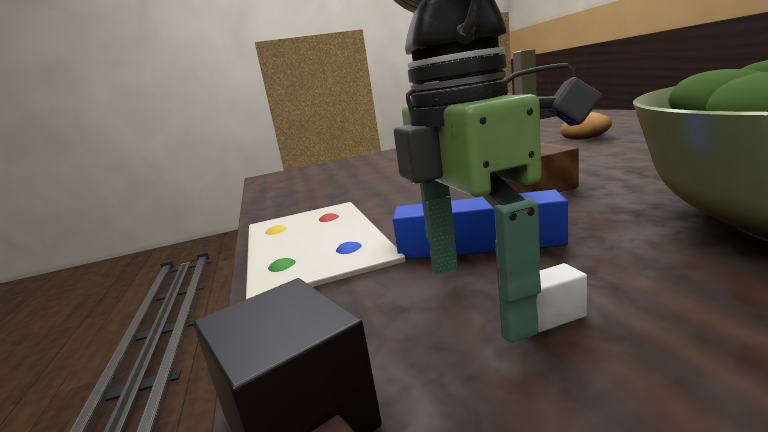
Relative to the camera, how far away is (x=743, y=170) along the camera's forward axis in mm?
299

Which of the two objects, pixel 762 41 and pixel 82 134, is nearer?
pixel 762 41

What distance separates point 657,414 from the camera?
214mm

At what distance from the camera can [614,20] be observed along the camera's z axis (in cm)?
247.4

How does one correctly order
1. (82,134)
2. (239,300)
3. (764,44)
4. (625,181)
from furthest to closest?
1. (82,134)
2. (764,44)
3. (625,181)
4. (239,300)

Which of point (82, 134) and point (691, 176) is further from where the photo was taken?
point (82, 134)

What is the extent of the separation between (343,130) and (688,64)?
1.872 m

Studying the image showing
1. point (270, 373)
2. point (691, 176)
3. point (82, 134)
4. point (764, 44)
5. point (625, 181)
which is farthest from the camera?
point (82, 134)

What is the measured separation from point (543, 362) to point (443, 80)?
19.2cm

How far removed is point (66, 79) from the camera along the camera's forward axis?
274.5 cm

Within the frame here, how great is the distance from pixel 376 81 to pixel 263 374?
340.4 centimetres

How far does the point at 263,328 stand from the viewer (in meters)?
0.218

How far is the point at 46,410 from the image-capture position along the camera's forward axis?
1487mm

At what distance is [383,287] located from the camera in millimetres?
394

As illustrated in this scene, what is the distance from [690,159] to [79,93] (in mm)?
3497

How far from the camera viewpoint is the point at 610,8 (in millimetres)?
2482

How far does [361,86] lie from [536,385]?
1639mm

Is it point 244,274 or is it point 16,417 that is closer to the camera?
point 244,274

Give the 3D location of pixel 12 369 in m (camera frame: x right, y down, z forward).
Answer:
(-1.654, 0.683, 1.791)

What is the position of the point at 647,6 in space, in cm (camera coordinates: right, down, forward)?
(147.9, -117.6, 225.9)

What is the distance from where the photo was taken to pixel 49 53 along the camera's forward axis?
2682 millimetres

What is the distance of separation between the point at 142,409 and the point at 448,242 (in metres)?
1.536

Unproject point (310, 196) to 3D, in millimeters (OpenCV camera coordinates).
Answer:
(-146, -39, 799)
